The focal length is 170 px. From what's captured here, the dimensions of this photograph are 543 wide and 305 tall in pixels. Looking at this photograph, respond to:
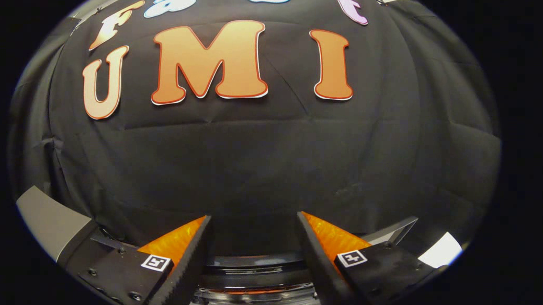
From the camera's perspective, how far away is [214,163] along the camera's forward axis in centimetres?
53.3

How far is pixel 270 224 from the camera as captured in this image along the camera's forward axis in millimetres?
656

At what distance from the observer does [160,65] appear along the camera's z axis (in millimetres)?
388

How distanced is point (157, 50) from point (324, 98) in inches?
24.23

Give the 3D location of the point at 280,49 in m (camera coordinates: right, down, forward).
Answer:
(0.039, -0.383, 0.452)

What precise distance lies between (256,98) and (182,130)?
0.862ft

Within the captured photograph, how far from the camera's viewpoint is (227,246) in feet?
2.185

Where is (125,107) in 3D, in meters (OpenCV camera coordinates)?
(-0.512, -0.181, 0.404)

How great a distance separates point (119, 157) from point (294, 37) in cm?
83.8

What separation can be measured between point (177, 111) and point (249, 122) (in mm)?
238

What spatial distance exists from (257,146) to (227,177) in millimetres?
159

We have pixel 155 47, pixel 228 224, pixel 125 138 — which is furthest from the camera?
pixel 228 224

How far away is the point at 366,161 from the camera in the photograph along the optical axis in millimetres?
645

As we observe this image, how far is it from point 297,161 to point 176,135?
0.423 meters

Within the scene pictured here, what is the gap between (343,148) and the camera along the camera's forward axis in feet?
1.980

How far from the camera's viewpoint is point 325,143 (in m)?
0.584

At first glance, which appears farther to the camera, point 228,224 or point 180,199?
point 228,224

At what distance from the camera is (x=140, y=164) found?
0.483m

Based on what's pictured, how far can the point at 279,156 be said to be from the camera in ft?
1.861

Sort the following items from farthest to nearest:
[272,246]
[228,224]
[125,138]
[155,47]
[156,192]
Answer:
[272,246], [228,224], [156,192], [125,138], [155,47]

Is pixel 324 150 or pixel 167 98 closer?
pixel 167 98

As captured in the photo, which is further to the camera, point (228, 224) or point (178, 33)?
point (228, 224)

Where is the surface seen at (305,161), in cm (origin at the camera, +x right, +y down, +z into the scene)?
(12.0, 3.5, 59.0)
